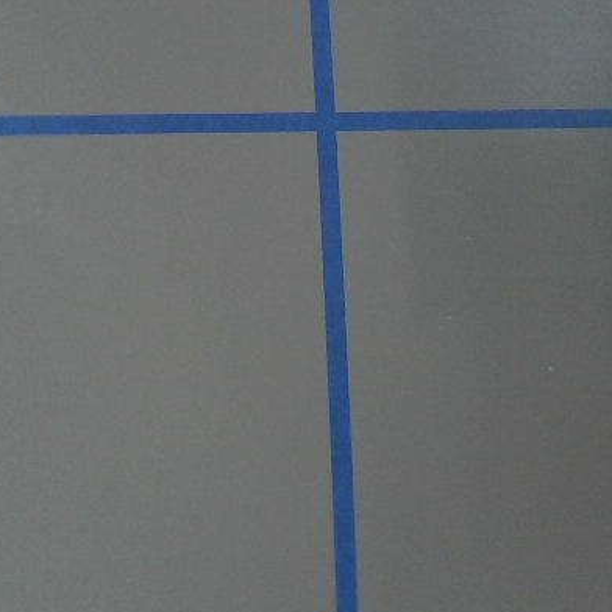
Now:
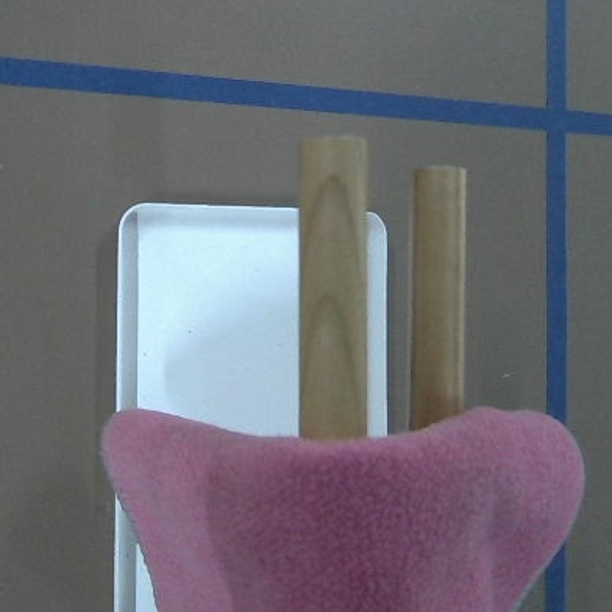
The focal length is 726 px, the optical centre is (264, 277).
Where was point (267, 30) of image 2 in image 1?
out of view
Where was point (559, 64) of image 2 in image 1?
out of view
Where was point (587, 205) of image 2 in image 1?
out of view
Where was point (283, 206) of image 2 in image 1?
out of view
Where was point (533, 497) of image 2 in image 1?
out of view
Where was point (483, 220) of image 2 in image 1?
out of view
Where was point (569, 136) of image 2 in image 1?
out of view
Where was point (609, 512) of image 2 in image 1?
out of view
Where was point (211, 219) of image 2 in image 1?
out of view
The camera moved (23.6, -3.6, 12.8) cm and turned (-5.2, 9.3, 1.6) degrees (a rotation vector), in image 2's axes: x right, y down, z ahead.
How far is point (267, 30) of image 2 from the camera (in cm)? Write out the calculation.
In image 1: out of view, so can't triangulate
Depth ≈ 28.9 cm
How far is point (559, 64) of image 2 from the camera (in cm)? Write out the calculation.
In image 1: out of view, so can't triangulate
Depth ≈ 32.5 cm
